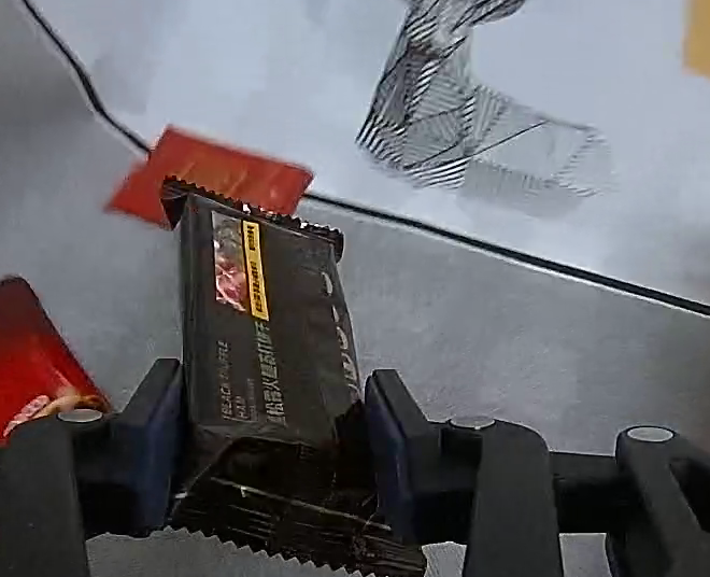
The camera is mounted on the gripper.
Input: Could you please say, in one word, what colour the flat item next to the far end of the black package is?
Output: Red
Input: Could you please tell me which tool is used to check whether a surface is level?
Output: A spirit level
Input: Which lies at a shorter distance from the camera: pixel <554, 160> or pixel <285, 311>?
Output: Pixel <285, 311>
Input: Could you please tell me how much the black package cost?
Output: I can't tell its price from the photo.
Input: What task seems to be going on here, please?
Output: Gripping a packaged food item
Input: What distance separates the black snack bar @ <269, 336> from the camera? A rough figure will do.
Output: 14 cm
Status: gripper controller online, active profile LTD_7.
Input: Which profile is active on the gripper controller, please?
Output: LTD_7
